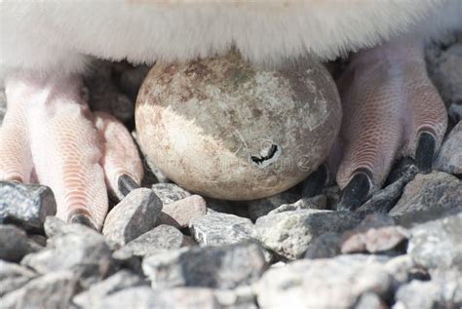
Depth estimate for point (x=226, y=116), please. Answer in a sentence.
It's 38.3 cm away.

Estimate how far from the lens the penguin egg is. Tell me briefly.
Somewhere near 38.3 cm.

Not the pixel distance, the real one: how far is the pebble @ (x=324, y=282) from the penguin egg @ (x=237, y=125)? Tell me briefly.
Somewhere around 8.6 cm.

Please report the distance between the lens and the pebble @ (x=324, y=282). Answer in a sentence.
It's roughly 31.2 cm from the lens.

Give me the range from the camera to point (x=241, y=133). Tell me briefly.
Depth: 38.3 cm.

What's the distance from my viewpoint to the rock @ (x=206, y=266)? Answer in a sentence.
It's 32.4 cm away.

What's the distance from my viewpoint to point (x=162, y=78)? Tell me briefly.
Somewhere near 39.9 cm.

